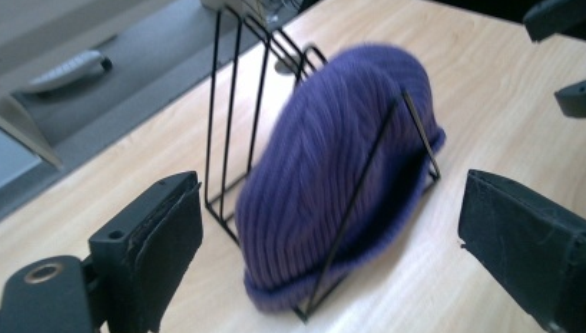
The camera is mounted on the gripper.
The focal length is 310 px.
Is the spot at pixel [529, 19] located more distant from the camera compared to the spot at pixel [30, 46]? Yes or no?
No
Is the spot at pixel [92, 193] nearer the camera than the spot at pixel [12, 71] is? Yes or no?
Yes
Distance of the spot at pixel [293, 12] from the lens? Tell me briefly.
Depth: 1.678 m.
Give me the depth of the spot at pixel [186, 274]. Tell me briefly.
Around 0.297 m.
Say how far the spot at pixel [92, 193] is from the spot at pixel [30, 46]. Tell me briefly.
I'd say 1.013 m.
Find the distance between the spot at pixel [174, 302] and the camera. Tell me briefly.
That's 0.284 m.
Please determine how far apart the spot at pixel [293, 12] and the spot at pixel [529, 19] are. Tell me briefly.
About 1.640 m, straight-line.
